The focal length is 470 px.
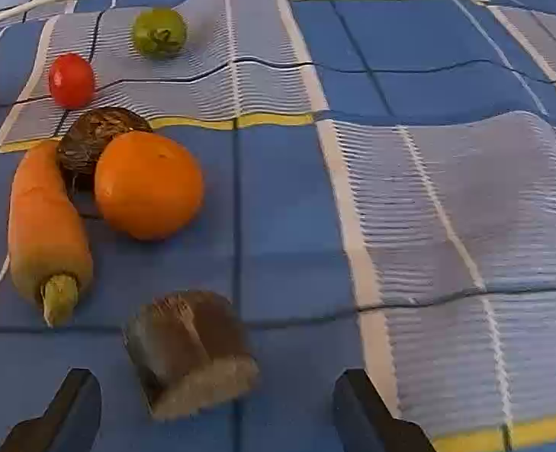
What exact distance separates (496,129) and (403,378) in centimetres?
14.2

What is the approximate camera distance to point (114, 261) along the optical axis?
159 mm

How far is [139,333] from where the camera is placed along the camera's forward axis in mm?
114

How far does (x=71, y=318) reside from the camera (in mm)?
142

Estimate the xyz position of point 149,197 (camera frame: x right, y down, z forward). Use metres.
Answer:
(-0.042, -0.010, 0.151)

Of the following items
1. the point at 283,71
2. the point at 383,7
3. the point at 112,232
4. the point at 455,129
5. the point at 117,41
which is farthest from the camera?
the point at 383,7

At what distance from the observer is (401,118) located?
21.8 centimetres

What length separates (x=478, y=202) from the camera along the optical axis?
0.177 m

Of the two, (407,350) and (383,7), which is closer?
(407,350)

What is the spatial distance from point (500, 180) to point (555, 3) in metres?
0.294

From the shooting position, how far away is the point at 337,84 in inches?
9.24

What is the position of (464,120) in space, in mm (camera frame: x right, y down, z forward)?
(93, -52, 215)

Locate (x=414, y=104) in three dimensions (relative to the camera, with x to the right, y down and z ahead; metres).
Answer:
(0.070, -0.061, 0.225)

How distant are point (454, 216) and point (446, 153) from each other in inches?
1.54

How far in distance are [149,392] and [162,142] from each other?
9.0 cm

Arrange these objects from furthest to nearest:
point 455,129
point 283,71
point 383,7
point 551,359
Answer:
point 383,7
point 283,71
point 455,129
point 551,359

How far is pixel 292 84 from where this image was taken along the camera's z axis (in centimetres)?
23.2

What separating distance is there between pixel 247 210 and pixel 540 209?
4.71 inches

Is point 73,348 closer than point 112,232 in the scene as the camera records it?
Yes

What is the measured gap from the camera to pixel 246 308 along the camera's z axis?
0.145m

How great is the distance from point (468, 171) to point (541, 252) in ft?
0.166

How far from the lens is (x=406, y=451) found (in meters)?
0.079

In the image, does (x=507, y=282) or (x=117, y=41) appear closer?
(x=507, y=282)
